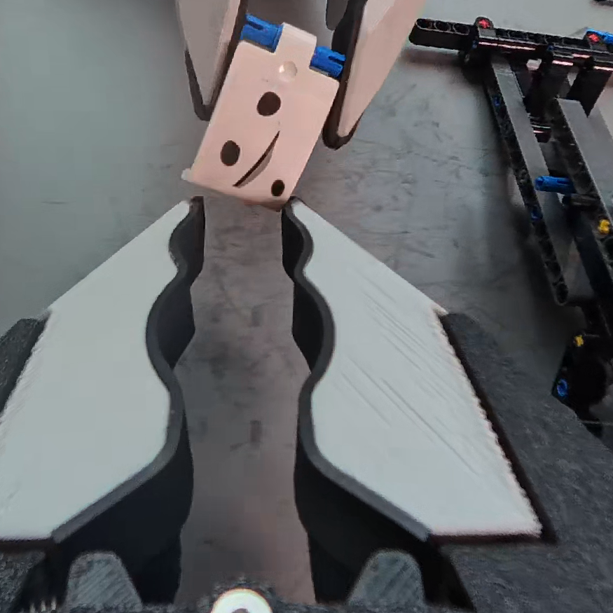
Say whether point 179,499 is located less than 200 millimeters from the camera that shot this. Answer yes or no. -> Yes
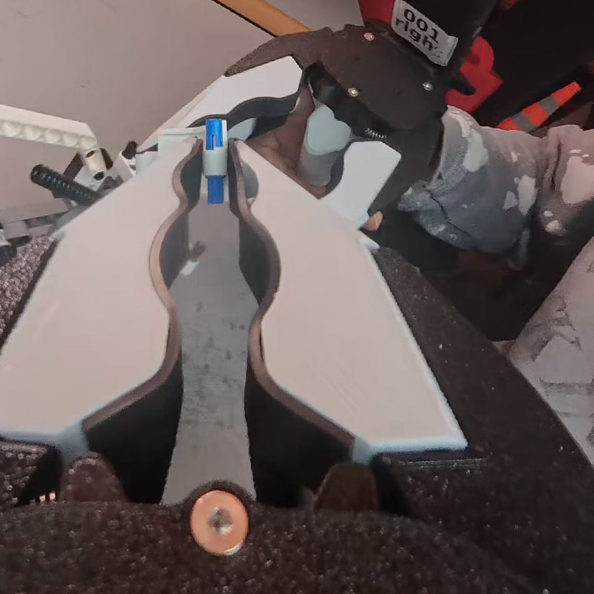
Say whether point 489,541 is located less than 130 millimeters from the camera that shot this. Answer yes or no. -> Yes
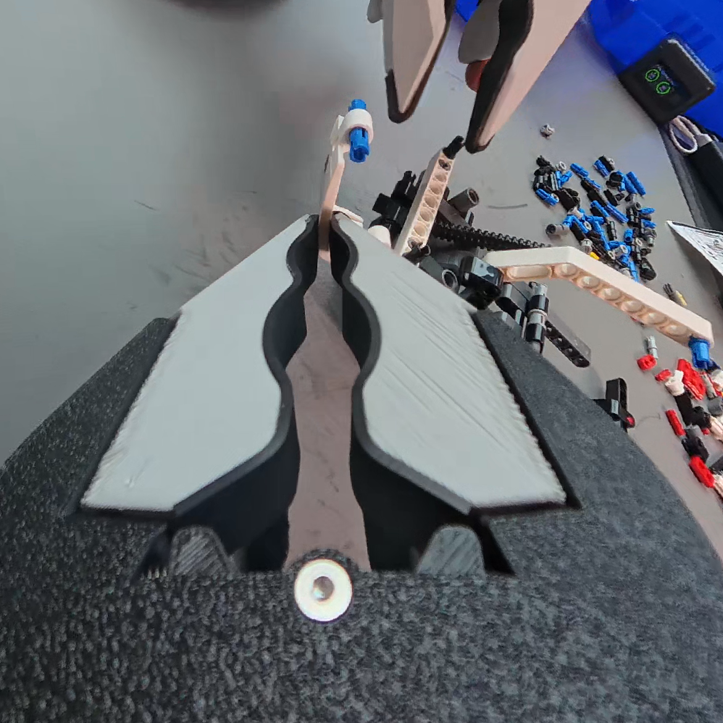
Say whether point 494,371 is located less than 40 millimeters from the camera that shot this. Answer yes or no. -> No
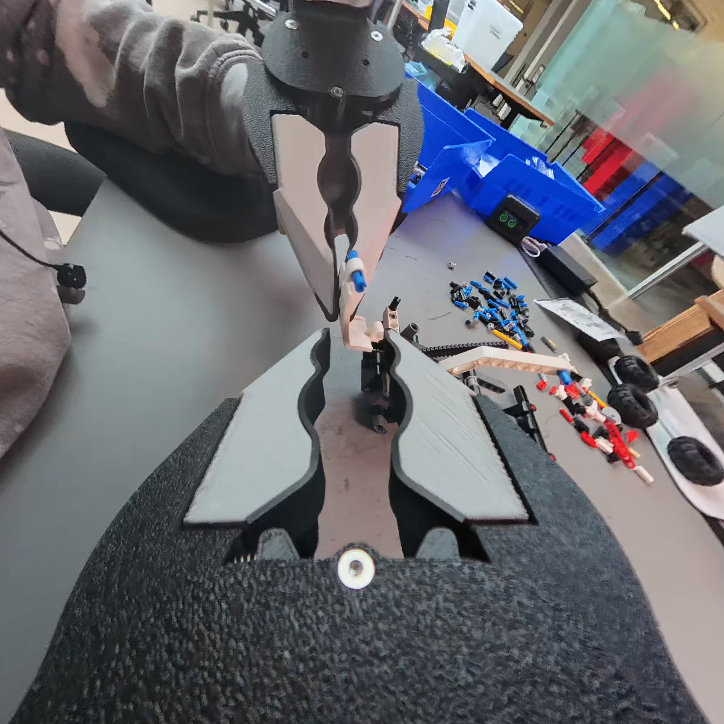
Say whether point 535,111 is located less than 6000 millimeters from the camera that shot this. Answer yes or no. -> Yes
